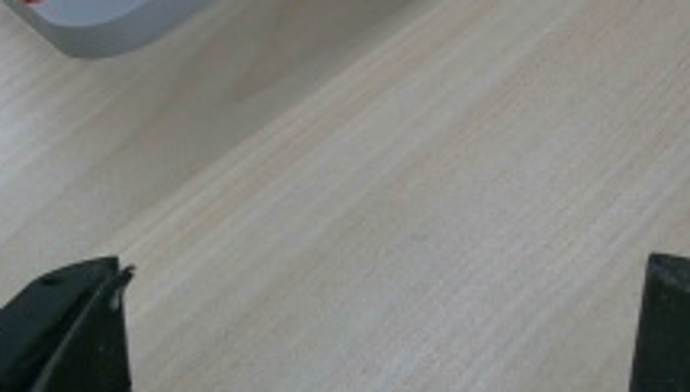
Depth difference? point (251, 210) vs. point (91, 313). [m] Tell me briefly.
About 0.087 meters further away.
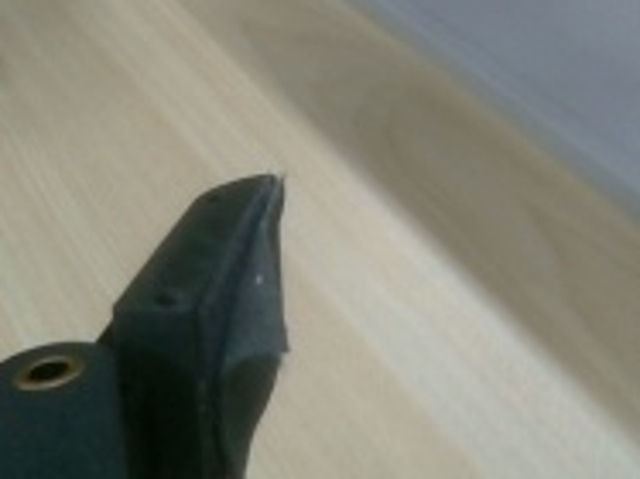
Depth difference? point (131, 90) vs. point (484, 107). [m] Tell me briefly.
About 0.044 meters further away.
